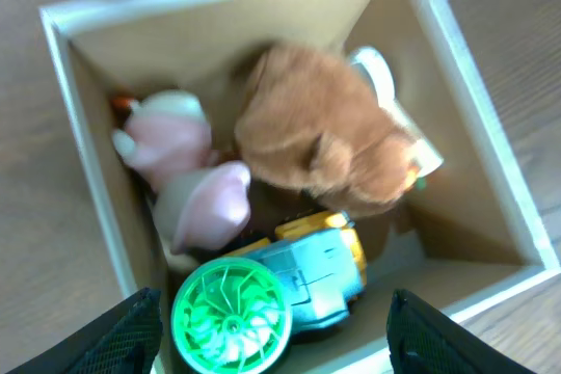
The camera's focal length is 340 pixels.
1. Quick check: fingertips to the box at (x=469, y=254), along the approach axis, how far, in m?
about 0.098 m
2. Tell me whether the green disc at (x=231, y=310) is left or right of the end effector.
left
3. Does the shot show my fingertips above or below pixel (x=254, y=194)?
below
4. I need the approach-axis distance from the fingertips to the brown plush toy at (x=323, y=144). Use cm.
about 9.2 cm
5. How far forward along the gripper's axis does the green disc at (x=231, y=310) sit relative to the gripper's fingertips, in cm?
about 3.5 cm
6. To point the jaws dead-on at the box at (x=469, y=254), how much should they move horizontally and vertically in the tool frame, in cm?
right: 12.4 cm and down: 5.6 cm
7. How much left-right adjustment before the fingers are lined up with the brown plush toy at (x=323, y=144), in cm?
right: 2.8 cm
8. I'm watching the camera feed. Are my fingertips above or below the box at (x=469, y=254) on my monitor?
below
